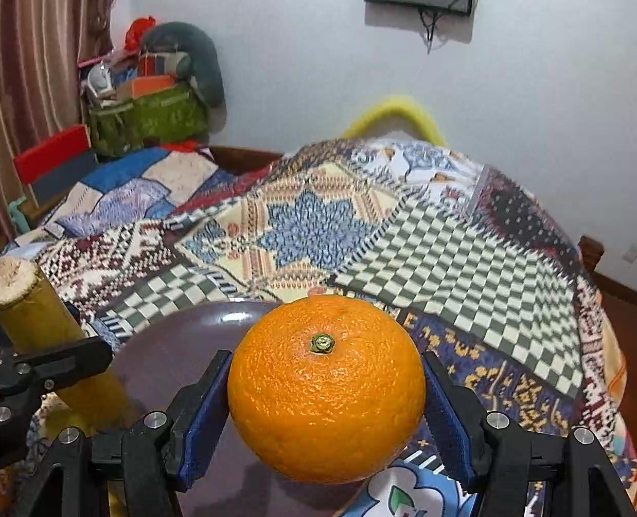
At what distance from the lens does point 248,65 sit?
4.225ft

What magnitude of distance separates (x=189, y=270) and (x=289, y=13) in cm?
131.5

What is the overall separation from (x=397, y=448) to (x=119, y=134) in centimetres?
167.5

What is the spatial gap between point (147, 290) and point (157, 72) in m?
1.469

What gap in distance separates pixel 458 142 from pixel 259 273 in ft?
3.763

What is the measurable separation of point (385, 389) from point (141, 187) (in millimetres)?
913

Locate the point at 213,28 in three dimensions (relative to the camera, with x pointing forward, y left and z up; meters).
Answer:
(1.211, 0.518, 1.150)

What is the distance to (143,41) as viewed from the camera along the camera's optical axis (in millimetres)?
1210

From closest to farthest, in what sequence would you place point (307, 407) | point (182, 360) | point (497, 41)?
point (307, 407) → point (182, 360) → point (497, 41)

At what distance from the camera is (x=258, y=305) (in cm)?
25.6

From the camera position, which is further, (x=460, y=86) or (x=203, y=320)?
(x=460, y=86)

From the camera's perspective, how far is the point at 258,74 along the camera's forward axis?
1.304m

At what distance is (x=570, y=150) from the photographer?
3.007 feet

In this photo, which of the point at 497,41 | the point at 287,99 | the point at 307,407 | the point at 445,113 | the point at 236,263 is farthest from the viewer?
the point at 287,99

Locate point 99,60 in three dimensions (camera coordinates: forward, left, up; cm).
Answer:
(122.4, 124.4, 115.8)

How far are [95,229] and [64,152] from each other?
0.434m

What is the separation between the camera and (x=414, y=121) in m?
1.158

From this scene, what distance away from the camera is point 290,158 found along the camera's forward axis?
578 millimetres

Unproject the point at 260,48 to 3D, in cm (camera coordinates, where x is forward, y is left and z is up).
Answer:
(121.7, 26.9, 97.1)

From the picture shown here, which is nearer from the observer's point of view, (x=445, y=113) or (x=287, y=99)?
(x=445, y=113)

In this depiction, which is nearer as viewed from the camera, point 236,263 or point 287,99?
point 236,263

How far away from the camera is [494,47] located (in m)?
0.845

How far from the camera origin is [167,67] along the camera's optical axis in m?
1.222
